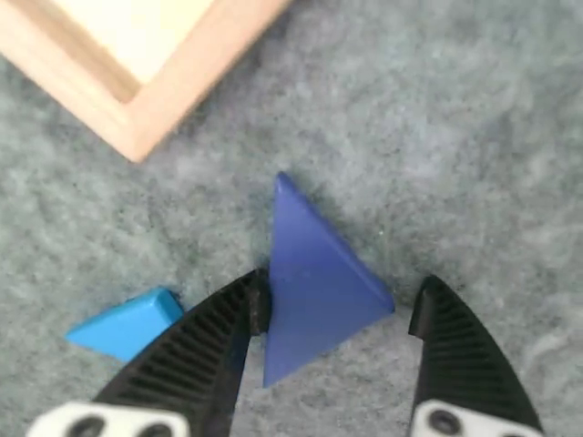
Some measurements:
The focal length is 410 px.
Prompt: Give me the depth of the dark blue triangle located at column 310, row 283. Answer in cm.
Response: 11.3 cm

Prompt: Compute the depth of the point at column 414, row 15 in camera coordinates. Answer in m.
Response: 0.091 m

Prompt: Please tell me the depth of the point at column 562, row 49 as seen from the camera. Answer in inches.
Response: 3.7 in

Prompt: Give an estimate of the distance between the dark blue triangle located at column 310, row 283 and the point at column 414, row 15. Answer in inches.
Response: 2.7 in

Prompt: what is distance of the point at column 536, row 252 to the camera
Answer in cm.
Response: 11.6 cm

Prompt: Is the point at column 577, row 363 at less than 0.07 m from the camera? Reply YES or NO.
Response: NO

